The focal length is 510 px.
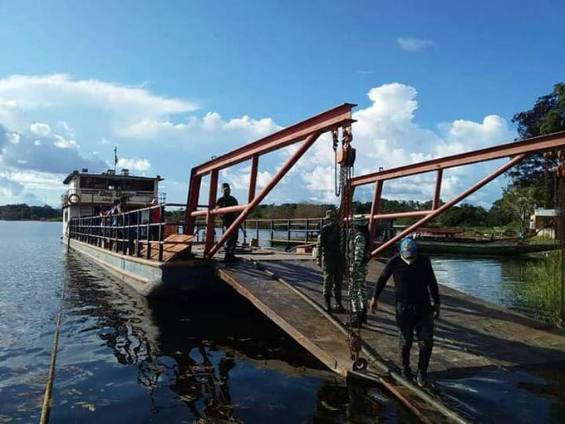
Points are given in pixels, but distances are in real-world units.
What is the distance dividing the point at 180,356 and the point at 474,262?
27.5 meters

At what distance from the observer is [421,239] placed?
145ft

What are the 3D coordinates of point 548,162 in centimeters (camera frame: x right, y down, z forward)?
(470, -87, 896)

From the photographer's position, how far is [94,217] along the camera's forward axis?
73.8 feet

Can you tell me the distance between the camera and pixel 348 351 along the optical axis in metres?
6.68

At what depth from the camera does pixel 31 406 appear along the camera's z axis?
6031mm

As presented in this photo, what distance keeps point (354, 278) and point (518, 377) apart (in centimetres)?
267

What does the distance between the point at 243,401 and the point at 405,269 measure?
2471 mm

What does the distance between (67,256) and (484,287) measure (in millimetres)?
21223

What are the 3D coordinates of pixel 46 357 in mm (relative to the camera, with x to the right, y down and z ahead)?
(-3775, 2324, 8141)

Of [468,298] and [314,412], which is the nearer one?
[314,412]

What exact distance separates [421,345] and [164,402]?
3102 millimetres

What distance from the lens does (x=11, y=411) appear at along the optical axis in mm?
5809

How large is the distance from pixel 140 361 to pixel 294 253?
758cm

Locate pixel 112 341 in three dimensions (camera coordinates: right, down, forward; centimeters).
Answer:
(-305, 232, 911)

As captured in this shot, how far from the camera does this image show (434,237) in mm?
45719

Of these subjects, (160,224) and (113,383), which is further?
(160,224)

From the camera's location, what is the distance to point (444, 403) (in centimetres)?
538

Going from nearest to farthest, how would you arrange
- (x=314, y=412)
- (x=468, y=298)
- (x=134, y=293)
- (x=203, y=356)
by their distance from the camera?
1. (x=314, y=412)
2. (x=203, y=356)
3. (x=468, y=298)
4. (x=134, y=293)

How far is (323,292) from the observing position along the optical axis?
337 inches

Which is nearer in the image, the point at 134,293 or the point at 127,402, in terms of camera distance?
the point at 127,402

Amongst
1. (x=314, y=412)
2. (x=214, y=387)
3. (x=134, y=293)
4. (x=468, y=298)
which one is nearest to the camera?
(x=314, y=412)

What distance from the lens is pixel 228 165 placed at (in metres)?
11.0
